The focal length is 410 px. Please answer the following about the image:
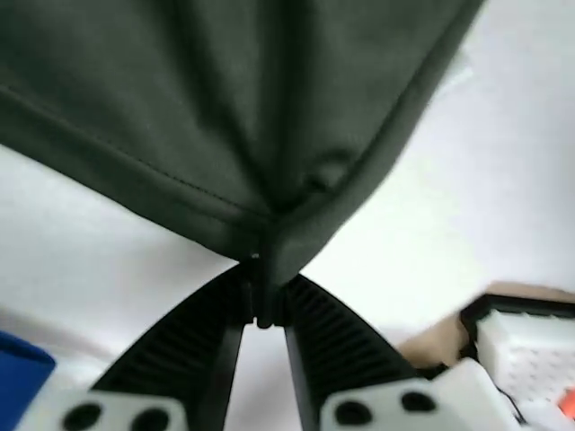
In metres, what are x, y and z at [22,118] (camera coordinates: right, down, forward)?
(-0.064, -0.023, 0.103)

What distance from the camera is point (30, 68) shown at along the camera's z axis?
0.317 feet

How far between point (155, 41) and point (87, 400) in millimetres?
79

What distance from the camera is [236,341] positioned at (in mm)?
110

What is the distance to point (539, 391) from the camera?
0.18 m

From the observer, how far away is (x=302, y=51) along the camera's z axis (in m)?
0.10

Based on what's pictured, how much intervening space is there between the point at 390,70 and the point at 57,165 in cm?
9.3

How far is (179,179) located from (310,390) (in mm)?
65

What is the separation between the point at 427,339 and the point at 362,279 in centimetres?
5.3

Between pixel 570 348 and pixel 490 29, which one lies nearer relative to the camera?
pixel 490 29

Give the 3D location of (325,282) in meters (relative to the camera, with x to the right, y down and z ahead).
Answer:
(0.018, 0.027, 0.155)

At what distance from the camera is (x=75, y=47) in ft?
0.31

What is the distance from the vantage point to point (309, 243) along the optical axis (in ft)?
0.42

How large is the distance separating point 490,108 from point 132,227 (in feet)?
0.38

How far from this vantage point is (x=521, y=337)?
0.556ft

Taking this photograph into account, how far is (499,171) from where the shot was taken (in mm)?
136

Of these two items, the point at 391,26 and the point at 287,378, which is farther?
the point at 287,378

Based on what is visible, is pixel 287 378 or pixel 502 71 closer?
pixel 502 71

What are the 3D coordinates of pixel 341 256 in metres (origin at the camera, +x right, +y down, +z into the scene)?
(0.023, 0.017, 0.148)

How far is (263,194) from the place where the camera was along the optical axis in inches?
4.84

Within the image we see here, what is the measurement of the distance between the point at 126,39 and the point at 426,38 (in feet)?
0.25
